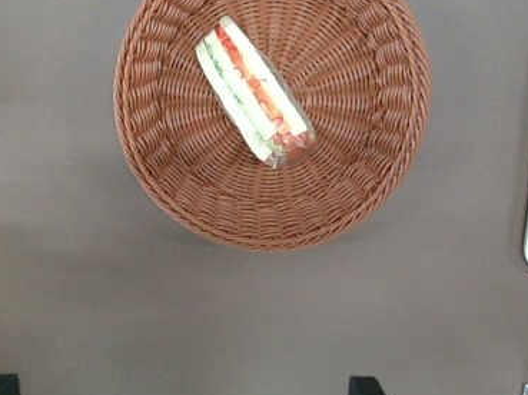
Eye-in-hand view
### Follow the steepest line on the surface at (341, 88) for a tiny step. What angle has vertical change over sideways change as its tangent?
3 degrees

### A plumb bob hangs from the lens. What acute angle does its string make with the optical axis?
17 degrees

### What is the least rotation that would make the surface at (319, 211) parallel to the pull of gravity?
37 degrees

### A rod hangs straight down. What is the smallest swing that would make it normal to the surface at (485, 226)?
0 degrees

